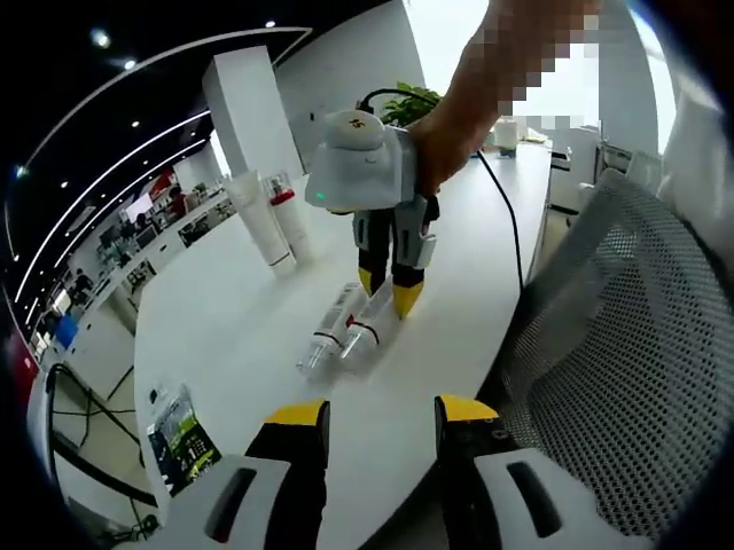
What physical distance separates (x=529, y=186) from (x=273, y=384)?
0.652 metres

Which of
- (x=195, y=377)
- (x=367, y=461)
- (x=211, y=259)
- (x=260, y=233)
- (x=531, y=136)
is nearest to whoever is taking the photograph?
(x=367, y=461)

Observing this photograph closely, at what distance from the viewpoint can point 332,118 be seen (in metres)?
0.118

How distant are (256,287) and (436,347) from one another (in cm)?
31.5

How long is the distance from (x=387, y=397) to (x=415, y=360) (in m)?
0.044

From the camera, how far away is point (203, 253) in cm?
64.1

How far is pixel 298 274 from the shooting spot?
1.232 feet

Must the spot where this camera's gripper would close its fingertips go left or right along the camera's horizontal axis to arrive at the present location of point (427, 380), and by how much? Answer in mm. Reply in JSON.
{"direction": "right", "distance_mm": 45}

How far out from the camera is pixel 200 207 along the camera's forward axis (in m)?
2.187

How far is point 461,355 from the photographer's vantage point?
0.205 meters

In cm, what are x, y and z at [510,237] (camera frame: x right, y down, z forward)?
(20.4, -7.8, 32.5)

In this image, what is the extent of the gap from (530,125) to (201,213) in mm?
3234

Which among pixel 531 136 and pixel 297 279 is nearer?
pixel 297 279

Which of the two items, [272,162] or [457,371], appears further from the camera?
[272,162]

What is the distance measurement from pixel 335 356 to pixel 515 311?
0.643ft

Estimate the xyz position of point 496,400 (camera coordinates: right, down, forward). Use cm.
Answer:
(9.7, 9.1, 16.6)

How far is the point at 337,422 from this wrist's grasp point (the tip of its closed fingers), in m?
0.089

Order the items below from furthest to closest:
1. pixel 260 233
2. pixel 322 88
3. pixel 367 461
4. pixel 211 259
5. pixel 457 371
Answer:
pixel 322 88, pixel 211 259, pixel 260 233, pixel 457 371, pixel 367 461

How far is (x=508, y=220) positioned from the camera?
36.5 cm

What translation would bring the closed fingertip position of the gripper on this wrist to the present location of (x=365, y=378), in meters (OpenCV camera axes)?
(-0.009, 0.031, 0.086)

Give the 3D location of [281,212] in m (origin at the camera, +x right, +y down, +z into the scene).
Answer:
(-0.149, -0.119, 0.343)

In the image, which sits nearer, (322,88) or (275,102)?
(275,102)

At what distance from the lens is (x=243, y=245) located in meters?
0.561

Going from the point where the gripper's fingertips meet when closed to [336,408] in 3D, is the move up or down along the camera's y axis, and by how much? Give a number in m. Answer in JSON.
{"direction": "down", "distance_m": 0.054}

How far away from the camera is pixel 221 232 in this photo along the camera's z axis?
0.770m

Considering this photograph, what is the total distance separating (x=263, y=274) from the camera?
40.8cm

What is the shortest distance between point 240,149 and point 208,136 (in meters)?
3.946
